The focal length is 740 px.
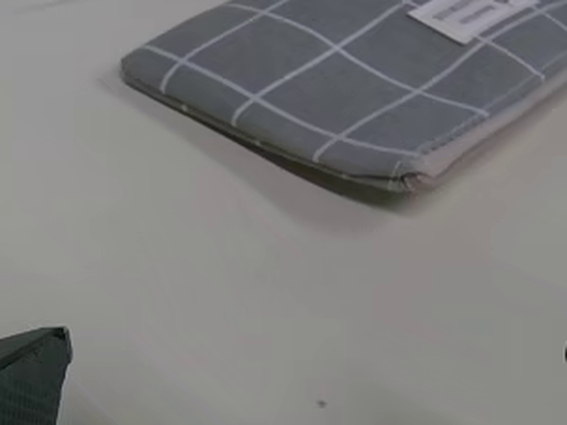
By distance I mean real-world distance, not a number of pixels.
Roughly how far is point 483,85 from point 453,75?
0.011 meters

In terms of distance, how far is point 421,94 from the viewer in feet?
0.816

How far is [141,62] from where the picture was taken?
26.8cm

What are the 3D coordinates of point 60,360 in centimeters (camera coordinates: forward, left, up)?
(10.1, 3.1, -2.1)

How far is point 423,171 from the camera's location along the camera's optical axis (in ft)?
0.706

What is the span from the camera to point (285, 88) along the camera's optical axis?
249 millimetres

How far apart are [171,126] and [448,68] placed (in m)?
0.097

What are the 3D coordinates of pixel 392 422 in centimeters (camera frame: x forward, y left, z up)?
(15.5, -2.3, -4.5)

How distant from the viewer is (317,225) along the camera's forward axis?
214 mm

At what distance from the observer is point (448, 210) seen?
0.223 m

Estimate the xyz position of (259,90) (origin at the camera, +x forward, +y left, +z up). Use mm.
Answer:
(249, 8, 40)

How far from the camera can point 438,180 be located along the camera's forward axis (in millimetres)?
233

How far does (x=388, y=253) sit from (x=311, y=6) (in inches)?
5.09

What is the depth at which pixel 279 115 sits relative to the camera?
0.237 m

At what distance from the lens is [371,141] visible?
0.227m
